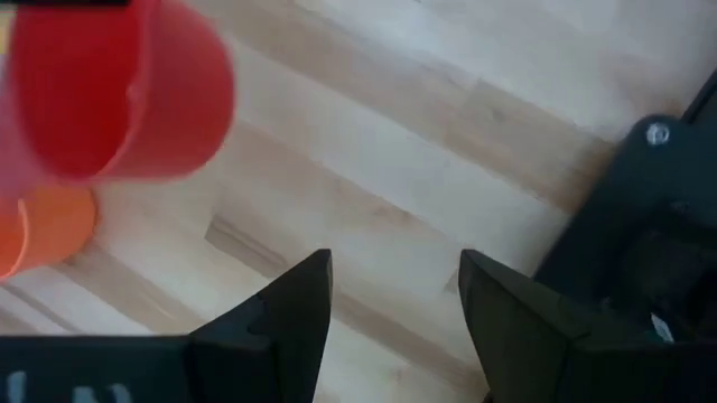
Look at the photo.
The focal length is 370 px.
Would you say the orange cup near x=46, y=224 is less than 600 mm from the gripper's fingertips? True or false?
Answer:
True
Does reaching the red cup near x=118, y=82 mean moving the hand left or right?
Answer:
Left
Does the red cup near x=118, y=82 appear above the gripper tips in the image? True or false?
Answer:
True
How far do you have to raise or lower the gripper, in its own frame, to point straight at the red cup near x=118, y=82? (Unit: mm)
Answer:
Up by 51 mm
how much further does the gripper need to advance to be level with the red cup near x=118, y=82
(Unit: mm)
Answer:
Around 52 mm
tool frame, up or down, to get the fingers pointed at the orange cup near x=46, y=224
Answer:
Down
